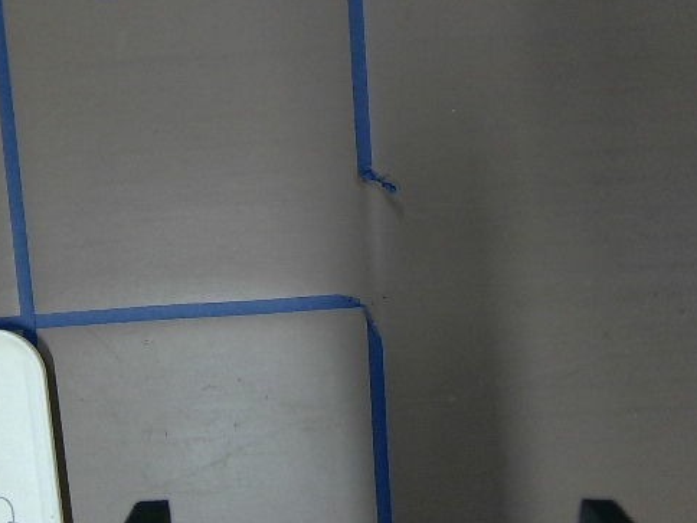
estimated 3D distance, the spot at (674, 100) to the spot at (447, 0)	16.6 centimeters
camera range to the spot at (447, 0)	44.8 centimeters
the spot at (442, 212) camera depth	45.9 centimeters
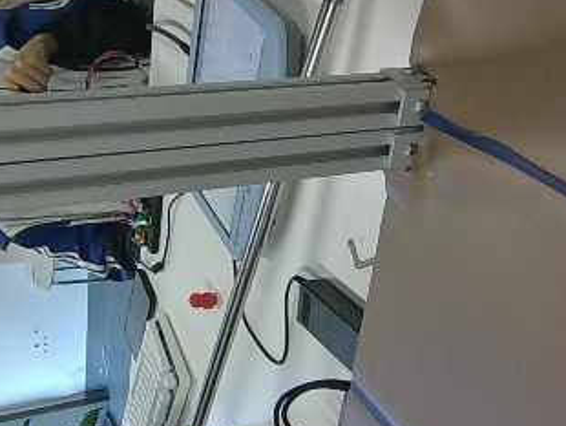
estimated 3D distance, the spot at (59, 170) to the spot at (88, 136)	2.6 centimeters
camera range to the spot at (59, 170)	46.4 centimeters
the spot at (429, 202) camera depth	59.6 centimeters
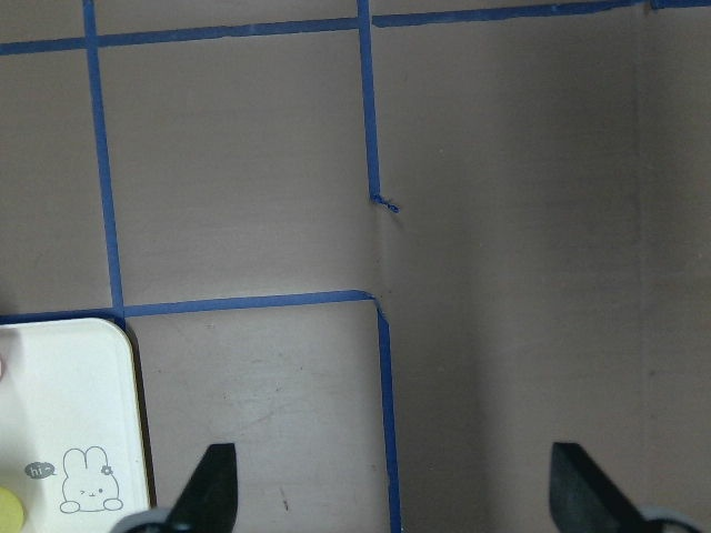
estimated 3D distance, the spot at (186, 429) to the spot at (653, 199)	47.8 centimeters
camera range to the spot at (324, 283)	47.0 centimeters
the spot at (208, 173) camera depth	46.2 centimeters
